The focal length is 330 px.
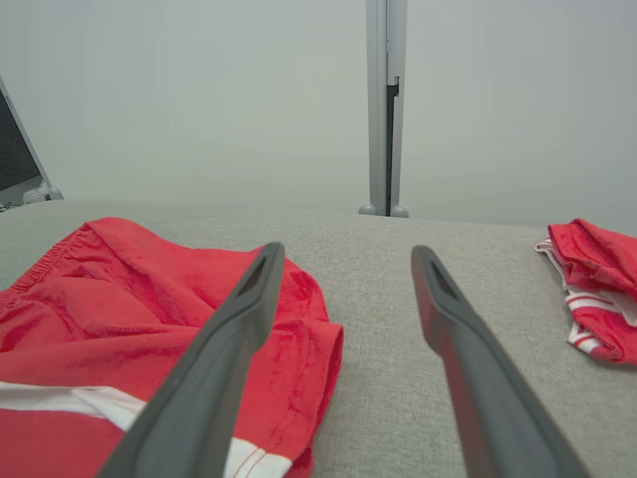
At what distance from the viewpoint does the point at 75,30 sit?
75.1cm

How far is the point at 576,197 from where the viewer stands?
0.57 m

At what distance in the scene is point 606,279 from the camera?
0.690 ft

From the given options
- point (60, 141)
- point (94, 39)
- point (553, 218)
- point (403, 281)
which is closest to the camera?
point (403, 281)

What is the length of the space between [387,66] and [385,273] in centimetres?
45.4

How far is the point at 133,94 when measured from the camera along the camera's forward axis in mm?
785

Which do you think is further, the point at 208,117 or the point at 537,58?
the point at 208,117

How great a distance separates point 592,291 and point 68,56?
108.5 centimetres

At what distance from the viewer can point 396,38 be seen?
547 mm

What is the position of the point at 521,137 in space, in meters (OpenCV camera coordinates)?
(0.368, -0.186, 0.553)

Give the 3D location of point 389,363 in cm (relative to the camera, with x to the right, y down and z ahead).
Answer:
(4.7, 8.2, 21.2)

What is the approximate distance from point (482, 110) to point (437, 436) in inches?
22.12

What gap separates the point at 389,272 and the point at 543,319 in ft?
0.42

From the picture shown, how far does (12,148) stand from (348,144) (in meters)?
1.84

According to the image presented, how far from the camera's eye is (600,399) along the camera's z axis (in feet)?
0.57

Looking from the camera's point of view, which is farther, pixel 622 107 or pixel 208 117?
pixel 208 117

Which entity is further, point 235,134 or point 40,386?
point 235,134

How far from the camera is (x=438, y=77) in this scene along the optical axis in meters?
0.55

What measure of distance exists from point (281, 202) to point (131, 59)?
1.465 ft

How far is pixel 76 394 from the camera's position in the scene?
0.19 m

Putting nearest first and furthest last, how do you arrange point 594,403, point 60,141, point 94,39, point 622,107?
point 594,403 < point 622,107 < point 94,39 < point 60,141

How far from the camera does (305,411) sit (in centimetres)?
16.1

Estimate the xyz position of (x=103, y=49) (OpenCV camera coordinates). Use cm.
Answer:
(-47.9, -42.3, 75.1)
